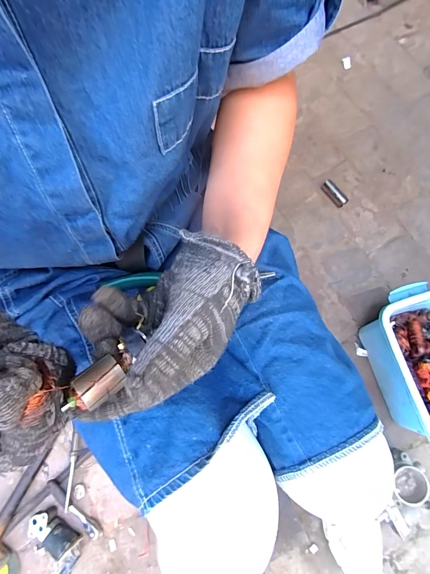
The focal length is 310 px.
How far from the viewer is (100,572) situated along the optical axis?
61.4 centimetres

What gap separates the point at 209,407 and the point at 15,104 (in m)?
0.245

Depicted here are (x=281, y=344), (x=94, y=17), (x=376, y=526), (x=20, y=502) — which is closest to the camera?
(x=94, y=17)

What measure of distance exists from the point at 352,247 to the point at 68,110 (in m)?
0.725

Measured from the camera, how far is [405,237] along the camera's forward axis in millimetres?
775

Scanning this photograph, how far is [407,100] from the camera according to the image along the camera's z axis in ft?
2.937

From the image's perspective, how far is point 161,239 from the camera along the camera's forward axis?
0.356 m

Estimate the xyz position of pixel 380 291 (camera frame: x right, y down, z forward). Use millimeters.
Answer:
(394, 10, 742)

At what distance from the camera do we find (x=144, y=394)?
0.167 metres

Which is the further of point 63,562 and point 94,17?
point 63,562

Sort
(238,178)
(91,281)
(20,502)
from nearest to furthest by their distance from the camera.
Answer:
(238,178)
(91,281)
(20,502)

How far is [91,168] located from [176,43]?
0.095 m

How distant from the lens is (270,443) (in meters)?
0.270

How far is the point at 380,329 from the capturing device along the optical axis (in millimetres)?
574

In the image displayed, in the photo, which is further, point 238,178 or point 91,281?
point 91,281

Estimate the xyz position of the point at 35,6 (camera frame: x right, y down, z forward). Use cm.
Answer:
(-8.7, -13.5, 15.1)

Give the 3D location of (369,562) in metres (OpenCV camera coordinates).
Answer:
(0.270, 0.480, 0.543)

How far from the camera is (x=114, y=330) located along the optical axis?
0.219 metres

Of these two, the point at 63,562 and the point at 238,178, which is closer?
the point at 238,178

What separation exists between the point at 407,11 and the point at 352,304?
0.952m

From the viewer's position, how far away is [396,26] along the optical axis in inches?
37.13

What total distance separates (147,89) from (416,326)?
67.2cm

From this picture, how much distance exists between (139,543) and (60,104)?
2.534 feet
